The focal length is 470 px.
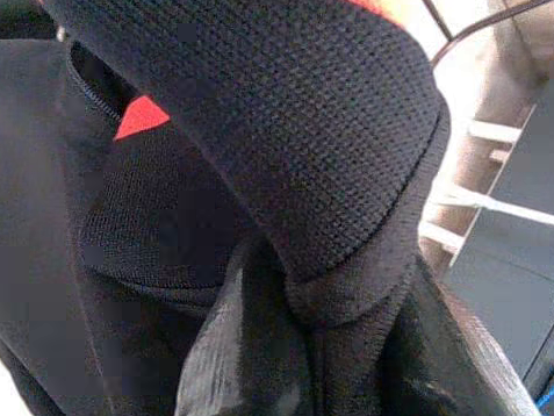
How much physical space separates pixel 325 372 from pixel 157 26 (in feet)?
0.158

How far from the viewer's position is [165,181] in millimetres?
104

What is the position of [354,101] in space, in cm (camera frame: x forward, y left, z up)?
(5.7, -0.9, 1.3)

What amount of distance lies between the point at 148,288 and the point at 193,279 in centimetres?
1.3

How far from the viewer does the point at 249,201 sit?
0.060 meters

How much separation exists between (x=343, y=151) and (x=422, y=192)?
0.48 inches

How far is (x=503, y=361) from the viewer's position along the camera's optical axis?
6.2cm

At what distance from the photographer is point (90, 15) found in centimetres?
6.0

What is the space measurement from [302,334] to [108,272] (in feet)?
0.215

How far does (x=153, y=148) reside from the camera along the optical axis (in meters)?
0.107

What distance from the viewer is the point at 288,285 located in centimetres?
6.2

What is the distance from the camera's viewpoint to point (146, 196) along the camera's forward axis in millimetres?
105

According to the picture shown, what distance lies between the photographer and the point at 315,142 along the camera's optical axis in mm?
56

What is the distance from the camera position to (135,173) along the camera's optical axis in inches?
4.22

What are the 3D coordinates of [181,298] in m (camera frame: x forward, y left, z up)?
(0.104, 0.021, -0.020)

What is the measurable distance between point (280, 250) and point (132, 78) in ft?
0.099

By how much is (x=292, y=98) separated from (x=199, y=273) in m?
0.055

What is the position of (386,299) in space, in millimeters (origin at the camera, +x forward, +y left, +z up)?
(61, -14, -12)
